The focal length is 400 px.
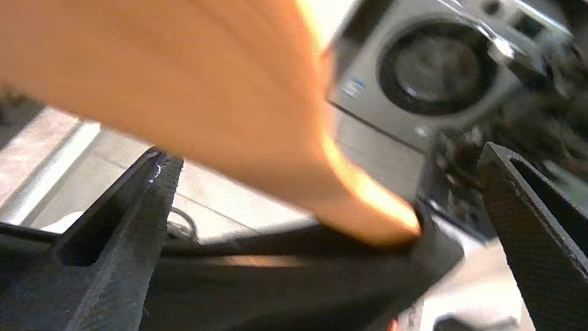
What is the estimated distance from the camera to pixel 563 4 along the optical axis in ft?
4.270

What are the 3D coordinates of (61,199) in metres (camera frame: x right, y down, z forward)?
(-0.660, 0.096, 1.140)

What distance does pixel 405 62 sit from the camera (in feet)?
4.809

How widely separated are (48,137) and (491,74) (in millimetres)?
1382

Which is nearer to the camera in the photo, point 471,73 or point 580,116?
point 580,116

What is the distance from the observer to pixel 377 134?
5.888ft

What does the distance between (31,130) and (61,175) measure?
0.437 ft

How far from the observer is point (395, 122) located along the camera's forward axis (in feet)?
5.652

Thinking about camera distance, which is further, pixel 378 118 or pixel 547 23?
pixel 378 118

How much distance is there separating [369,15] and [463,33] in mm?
324

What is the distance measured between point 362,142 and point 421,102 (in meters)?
0.304

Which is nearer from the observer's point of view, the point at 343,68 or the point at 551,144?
the point at 551,144

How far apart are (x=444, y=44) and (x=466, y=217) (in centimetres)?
93.9

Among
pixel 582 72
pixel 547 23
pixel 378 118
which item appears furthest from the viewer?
pixel 378 118

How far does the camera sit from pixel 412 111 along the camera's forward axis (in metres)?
1.564

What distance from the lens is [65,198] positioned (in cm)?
115.4

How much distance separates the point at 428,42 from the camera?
1.372 meters

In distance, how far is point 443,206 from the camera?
1.979 feet

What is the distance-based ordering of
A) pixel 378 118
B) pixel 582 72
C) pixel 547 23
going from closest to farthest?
1. pixel 582 72
2. pixel 547 23
3. pixel 378 118

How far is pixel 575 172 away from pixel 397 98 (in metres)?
1.023

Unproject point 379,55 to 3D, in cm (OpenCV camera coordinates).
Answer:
(30.7, -39.6, 144.2)

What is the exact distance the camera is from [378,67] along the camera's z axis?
4.799 ft

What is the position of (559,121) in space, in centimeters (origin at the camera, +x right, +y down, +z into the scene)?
(34.1, -5.6, 51.2)
